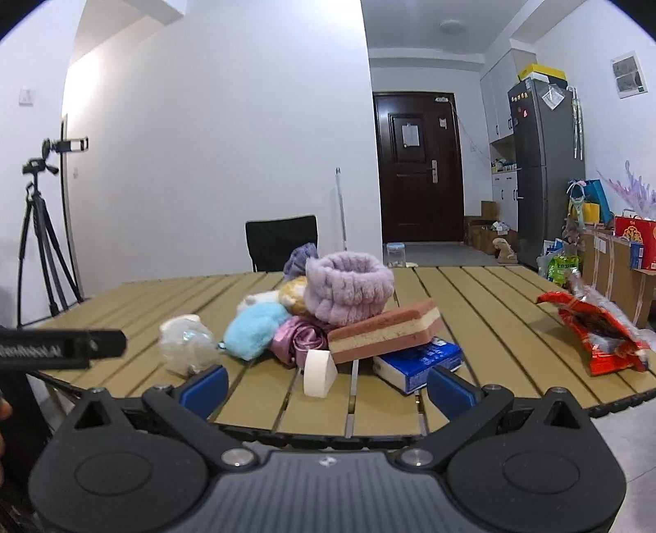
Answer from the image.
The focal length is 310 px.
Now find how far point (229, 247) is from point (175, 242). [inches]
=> ~17.7 in
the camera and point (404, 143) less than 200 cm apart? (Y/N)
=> N
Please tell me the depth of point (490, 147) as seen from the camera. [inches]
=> ~134.1 in
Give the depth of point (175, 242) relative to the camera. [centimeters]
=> ~199.0 cm
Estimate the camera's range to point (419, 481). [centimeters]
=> ~4.8 cm
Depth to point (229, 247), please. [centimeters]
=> ~195.6 cm
